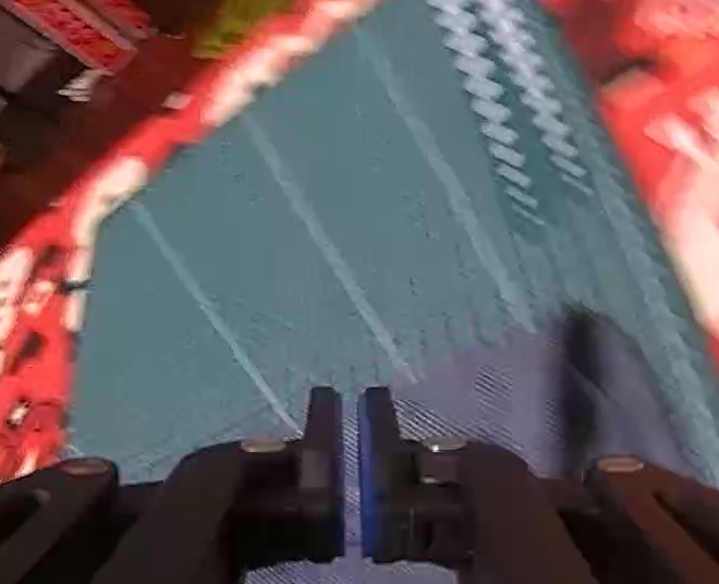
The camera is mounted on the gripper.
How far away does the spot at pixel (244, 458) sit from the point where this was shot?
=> Depth: 10.1 centimetres.
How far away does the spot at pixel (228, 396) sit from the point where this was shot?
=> Depth: 32.0 centimetres.
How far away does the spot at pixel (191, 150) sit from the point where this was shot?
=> Depth: 44.7 centimetres.
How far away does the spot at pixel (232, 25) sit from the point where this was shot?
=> Depth: 158.6 centimetres.
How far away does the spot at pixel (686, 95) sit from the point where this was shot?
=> Depth: 23.4 centimetres.
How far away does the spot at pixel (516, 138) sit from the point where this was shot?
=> Depth: 27.6 centimetres.
